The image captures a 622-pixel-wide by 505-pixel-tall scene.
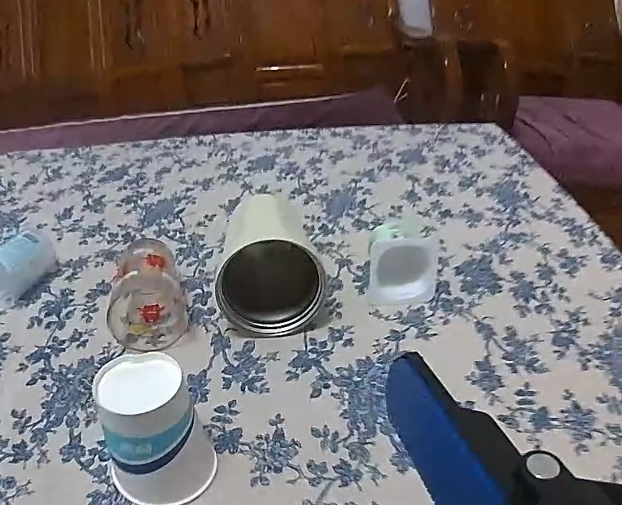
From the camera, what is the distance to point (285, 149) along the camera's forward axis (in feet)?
2.576

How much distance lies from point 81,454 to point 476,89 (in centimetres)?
100.5

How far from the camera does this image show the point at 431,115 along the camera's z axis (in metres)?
1.028

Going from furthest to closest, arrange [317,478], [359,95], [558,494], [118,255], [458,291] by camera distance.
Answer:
[359,95] → [118,255] → [458,291] → [317,478] → [558,494]

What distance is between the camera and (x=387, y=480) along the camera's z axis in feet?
0.987

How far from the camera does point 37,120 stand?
1.440 m

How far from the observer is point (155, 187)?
0.684m

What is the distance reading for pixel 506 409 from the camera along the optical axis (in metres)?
0.344

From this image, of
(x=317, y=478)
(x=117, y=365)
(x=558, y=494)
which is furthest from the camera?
(x=317, y=478)

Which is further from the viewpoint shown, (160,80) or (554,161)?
(160,80)

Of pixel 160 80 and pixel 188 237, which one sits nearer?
pixel 188 237

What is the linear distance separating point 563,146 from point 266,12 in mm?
918

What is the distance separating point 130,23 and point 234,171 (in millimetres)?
976

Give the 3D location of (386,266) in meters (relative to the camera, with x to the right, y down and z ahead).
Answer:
(0.067, 0.012, 0.441)

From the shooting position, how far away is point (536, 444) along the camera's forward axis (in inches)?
12.39

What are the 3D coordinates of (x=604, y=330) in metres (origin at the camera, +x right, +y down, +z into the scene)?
(0.278, 0.074, 0.405)

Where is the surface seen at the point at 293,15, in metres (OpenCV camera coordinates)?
(-0.024, -0.697, 1.371)

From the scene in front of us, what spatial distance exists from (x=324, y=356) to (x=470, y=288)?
167mm

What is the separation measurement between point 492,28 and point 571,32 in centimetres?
29.7

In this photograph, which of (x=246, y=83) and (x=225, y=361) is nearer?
(x=225, y=361)

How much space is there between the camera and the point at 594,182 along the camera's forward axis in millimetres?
947

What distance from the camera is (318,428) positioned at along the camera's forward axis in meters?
0.338

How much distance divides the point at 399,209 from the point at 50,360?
42.5cm
